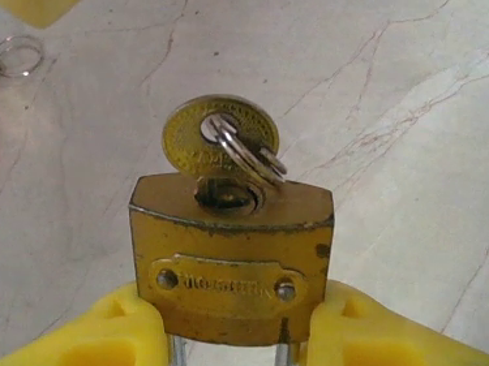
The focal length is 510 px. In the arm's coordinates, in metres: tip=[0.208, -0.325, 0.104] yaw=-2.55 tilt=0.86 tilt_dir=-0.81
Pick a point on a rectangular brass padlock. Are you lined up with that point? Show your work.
Rectangular brass padlock: pixel (228, 280)
Where the gripper would land if lowered vertically: (238, 320)
Error right in the image ≈ 0.003 m
Error up in the image ≈ 0.005 m
Image right, in the arm's axes = (cos(yaw), sin(yaw)) = (cos(-2.55), sin(-2.55)) = (-0.830, -0.558)
Image up, in the arm's axes = (-sin(yaw), cos(yaw)) = (0.558, -0.830)
Move = error right × image right + error up × image up = 0.003 × (-0.830, -0.558) + 0.005 × (0.558, -0.830) = (0.000, -0.006) m
New position = tip + move = (0.208, -0.325) + (0.000, -0.006) = (0.208, -0.331) m
Distance to move = √(0.000² + (-0.006)²) = 0.006 m
Lined up (within 0.02 m)? 0.006 < 0.02, so yes
